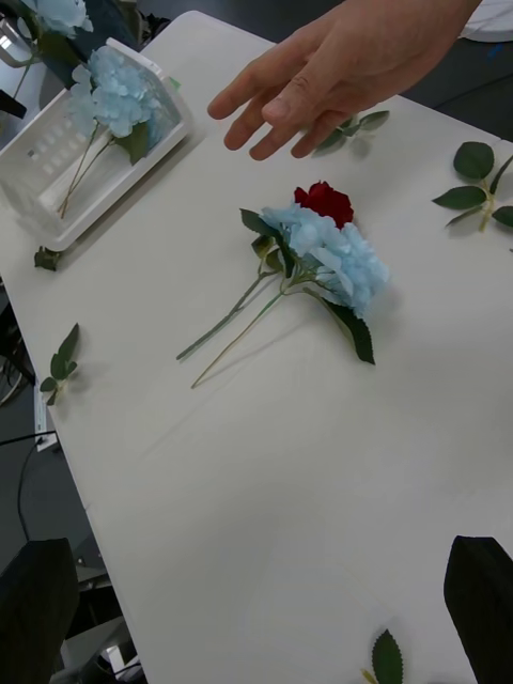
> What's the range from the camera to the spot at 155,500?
about 52.4 cm
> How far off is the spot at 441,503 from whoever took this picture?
about 39.7 cm
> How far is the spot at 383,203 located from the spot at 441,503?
about 37.7 cm
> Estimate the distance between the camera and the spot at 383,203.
about 55.9 cm
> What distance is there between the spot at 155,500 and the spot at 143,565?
about 7.4 cm
